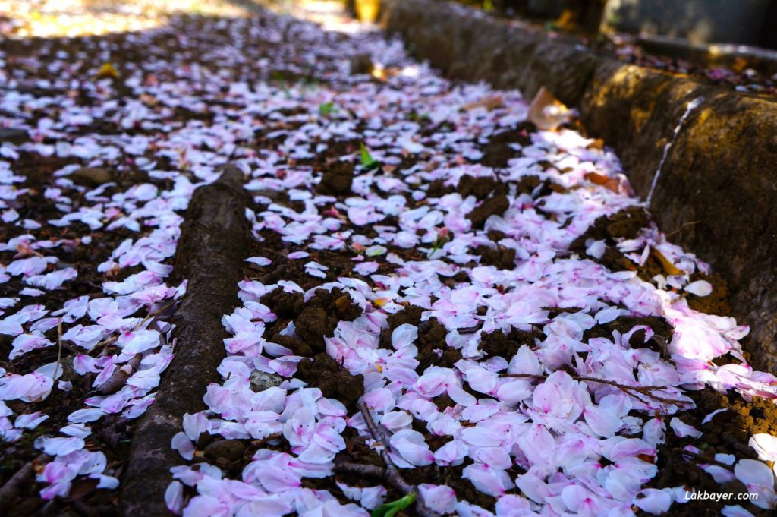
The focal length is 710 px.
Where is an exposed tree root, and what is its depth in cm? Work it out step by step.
Location: (193, 334)
Opposite edges: (140, 515), (237, 169)
Size in the image = √((237 − 140)² + (515 − 169)²) = 359 px
Actual size ≈ 19.8 cm
Depth = focal length × actual size / size in the image = 710 × 19.8 / 359 = 39.2 cm
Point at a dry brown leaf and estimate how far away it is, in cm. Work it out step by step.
Location: (548, 111)
Opposite edges: (534, 98), (561, 124)
Size in the image = √((561 − 534)² + (124 − 98)²) = 37 px
Actual size ≈ 3.5 cm
Depth = focal length × actual size / size in the image = 710 × 3.5 / 37 = 67.2 cm
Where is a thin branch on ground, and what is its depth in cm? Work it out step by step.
Location: (622, 387)
Opposite edges: (504, 375), (690, 402)
Size in the image = √((690 − 504)² + (402 − 375)²) = 188 px
Actual size ≈ 9.9 cm
Depth = focal length × actual size / size in the image = 710 × 9.9 / 188 = 37.4 cm
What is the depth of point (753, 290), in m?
0.407
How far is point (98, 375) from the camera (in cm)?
37.3
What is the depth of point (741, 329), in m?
0.401
